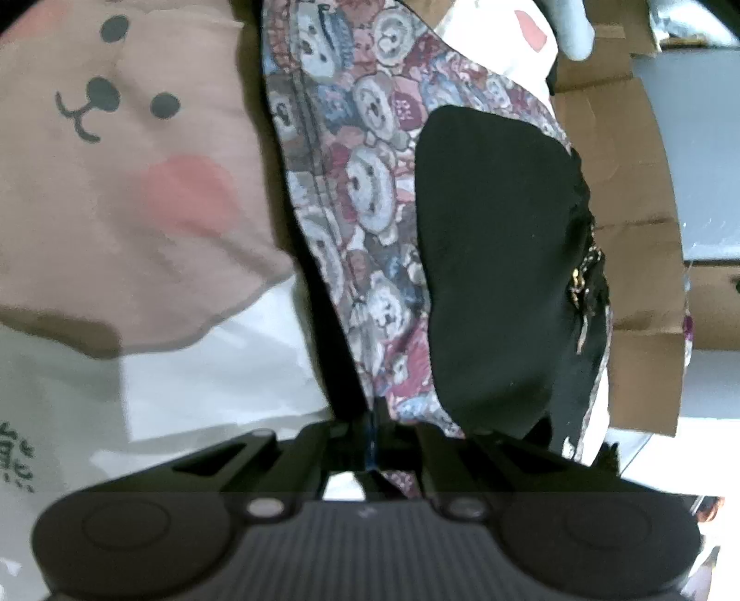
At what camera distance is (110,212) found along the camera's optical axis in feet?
0.280

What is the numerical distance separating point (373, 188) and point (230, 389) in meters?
0.109

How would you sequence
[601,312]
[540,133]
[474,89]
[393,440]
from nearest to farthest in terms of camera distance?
1. [393,440]
2. [474,89]
3. [540,133]
4. [601,312]

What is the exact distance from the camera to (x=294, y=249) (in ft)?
0.445

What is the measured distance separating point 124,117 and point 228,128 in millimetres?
42

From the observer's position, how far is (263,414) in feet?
0.431

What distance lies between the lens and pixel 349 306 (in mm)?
147

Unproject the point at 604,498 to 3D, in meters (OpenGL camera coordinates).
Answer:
(0.048, -0.037, -0.050)

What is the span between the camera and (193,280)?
0.109 meters

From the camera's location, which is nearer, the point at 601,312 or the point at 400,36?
the point at 400,36

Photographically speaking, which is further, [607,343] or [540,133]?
[607,343]

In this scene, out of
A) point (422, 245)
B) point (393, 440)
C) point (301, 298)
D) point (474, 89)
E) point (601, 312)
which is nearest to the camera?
point (393, 440)

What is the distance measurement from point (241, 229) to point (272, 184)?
0.90 inches

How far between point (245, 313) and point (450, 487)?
95mm

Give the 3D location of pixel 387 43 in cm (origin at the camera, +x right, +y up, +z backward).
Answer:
(1.1, 15.1, -14.5)

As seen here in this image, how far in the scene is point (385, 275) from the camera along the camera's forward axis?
16.3 centimetres

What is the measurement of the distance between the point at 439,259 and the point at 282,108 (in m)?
0.118

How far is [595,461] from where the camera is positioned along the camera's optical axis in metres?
0.521

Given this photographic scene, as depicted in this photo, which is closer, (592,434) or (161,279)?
(161,279)

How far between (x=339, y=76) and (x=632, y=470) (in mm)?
923

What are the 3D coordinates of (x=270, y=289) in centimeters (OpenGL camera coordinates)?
(-3.8, 1.0, -13.0)

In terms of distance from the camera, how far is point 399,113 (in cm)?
16.7

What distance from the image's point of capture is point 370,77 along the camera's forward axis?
14.7 centimetres
